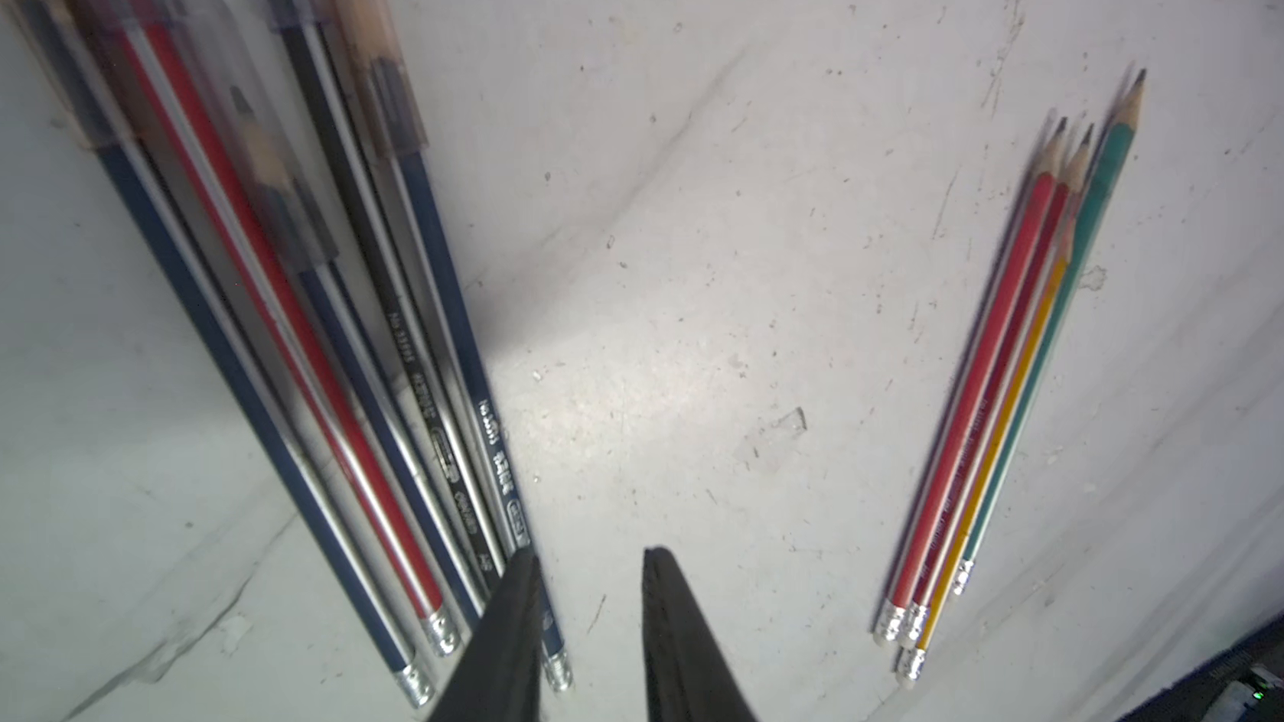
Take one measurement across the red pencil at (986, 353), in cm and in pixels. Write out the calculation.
Real size: about 18.5 cm
Edges: (890, 641), (1064, 122)
Size in the image = sqrt((1064 - 890)^2 + (641 - 122)^2) = 547 px
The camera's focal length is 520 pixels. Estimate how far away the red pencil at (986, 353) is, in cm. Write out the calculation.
Distance from the camera = focal length * real size / size in the image = 520 * 18.5 / 547 = 17.6 cm
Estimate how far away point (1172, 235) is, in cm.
19.5
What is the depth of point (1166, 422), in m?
0.23
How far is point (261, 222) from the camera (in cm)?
9.8
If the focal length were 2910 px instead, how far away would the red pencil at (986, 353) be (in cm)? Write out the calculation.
Distance from the camera = focal length * real size / size in the image = 2910 * 18.5 / 547 = 98.4 cm
